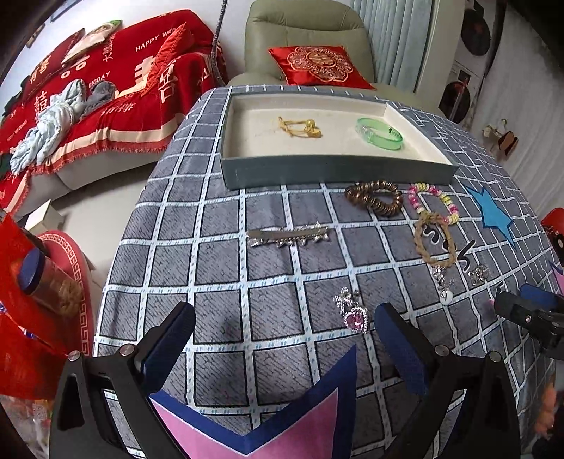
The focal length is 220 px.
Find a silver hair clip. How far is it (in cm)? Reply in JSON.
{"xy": [279, 236], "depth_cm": 16.8}
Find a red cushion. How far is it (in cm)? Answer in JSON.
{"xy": [306, 66], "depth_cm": 72.2}
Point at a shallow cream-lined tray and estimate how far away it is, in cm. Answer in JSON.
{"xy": [253, 149], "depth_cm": 23.7}
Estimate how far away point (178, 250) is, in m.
0.16
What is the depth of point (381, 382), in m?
0.11
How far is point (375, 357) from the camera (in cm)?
11.8
